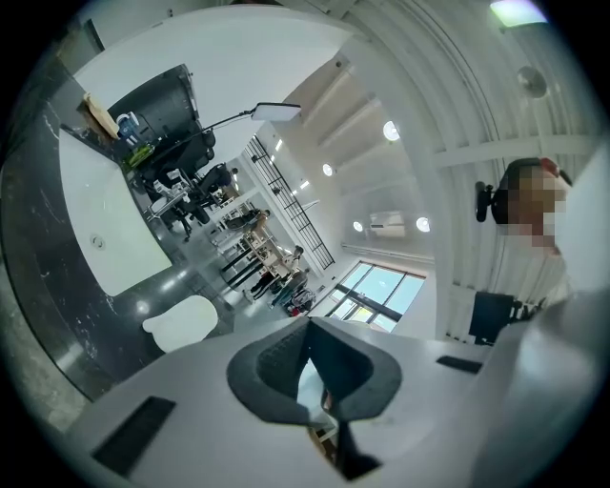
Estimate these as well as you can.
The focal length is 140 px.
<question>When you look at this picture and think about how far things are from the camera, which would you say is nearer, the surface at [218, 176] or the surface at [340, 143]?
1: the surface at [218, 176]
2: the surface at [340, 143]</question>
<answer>1: the surface at [218, 176]</answer>
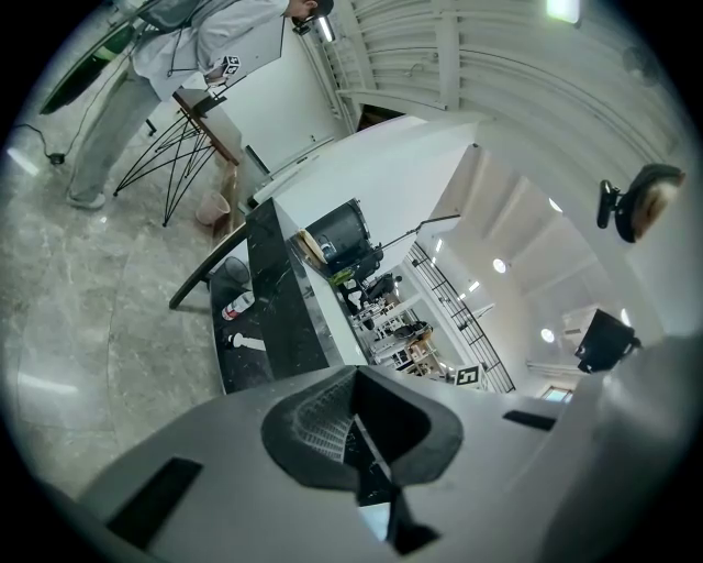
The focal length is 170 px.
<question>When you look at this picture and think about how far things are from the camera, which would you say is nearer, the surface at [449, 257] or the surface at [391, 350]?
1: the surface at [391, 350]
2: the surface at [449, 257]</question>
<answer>1: the surface at [391, 350]</answer>
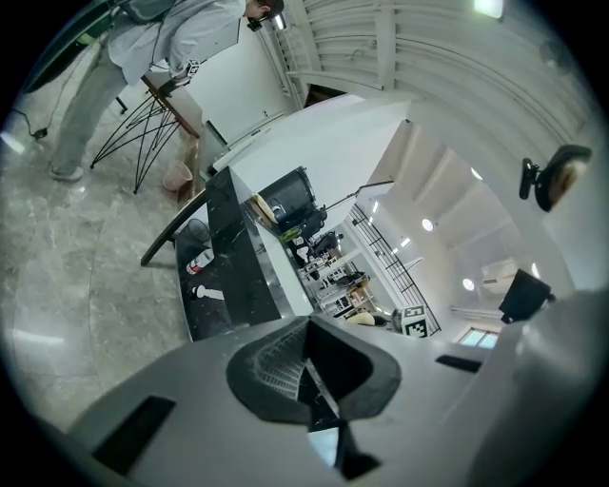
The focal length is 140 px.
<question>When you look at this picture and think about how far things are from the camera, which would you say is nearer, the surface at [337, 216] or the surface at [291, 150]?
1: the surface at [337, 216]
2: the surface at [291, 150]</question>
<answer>2: the surface at [291, 150]</answer>
